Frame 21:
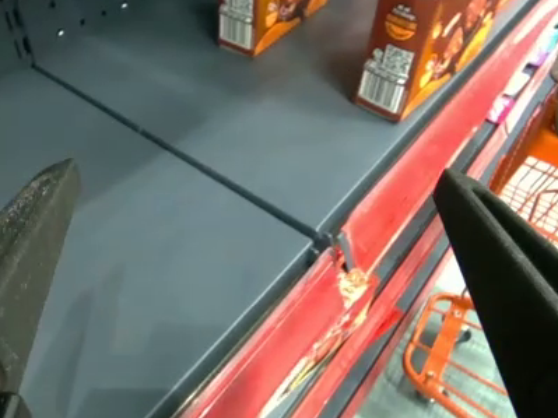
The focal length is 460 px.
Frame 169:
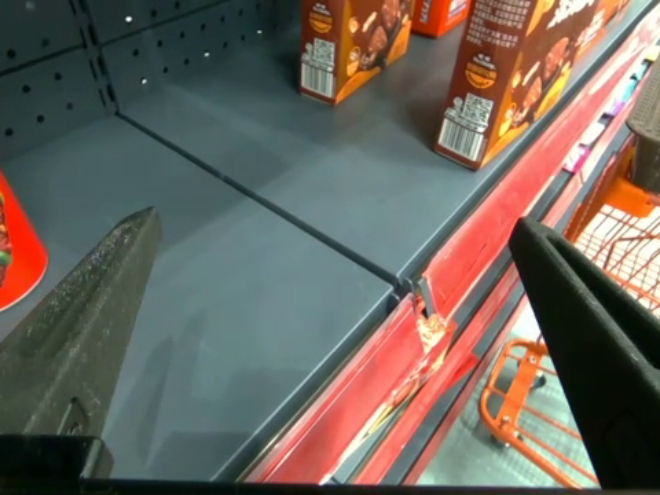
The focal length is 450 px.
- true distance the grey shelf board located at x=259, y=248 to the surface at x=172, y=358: 0.085 meters.
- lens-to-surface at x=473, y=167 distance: 0.353 meters.
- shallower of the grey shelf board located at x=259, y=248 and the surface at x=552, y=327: The surface at x=552, y=327.
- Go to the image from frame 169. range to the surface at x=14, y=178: 0.308 meters.
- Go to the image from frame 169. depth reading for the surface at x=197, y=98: 0.386 meters.
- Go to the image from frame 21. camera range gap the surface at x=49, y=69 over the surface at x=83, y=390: 0.154 meters.
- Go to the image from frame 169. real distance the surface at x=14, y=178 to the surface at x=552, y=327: 0.350 meters.
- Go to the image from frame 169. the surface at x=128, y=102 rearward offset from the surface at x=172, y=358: 0.149 meters.
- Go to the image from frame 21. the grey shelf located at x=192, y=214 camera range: 0.268 meters.
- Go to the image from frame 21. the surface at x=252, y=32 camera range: 0.384 meters.
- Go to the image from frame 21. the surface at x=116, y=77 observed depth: 0.351 meters.
